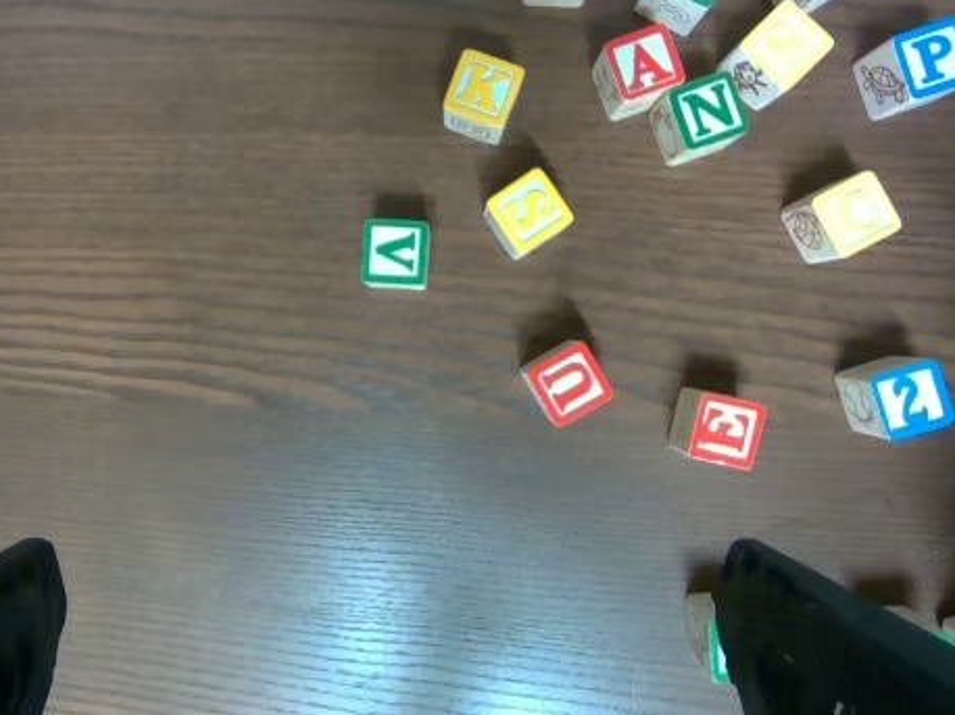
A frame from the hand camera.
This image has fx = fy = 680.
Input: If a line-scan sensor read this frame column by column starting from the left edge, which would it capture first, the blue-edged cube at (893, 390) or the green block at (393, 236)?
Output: The green block
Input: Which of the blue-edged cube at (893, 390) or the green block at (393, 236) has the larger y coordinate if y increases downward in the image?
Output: The blue-edged cube
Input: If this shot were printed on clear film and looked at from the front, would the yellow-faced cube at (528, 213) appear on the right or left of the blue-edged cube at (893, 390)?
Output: Left
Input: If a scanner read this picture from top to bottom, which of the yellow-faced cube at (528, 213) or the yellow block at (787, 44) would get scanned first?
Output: The yellow block
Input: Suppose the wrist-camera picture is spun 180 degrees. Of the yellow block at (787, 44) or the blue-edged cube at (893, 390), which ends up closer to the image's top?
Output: The blue-edged cube
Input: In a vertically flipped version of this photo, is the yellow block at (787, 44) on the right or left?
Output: Right
